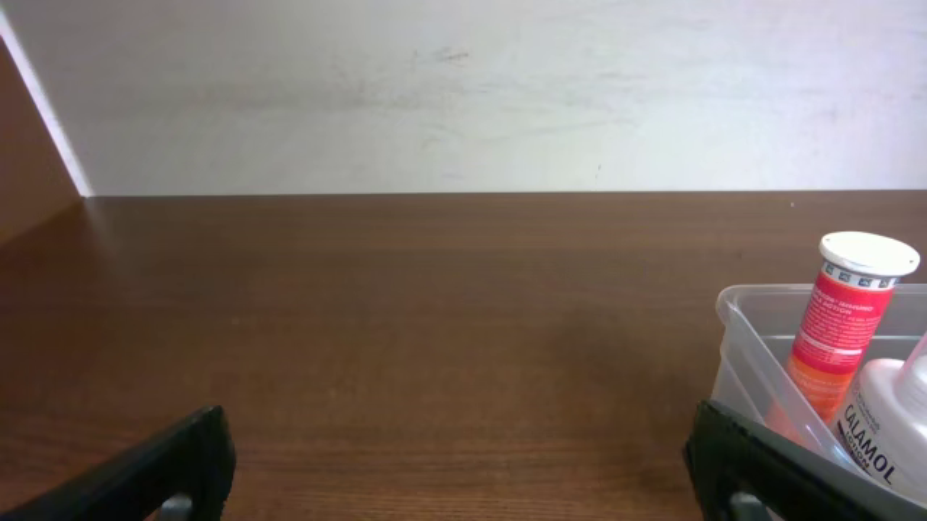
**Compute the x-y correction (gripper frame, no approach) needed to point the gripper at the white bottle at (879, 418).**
right 172 millimeters / down 70 millimeters

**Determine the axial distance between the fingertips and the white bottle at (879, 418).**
approx. 73 millimeters

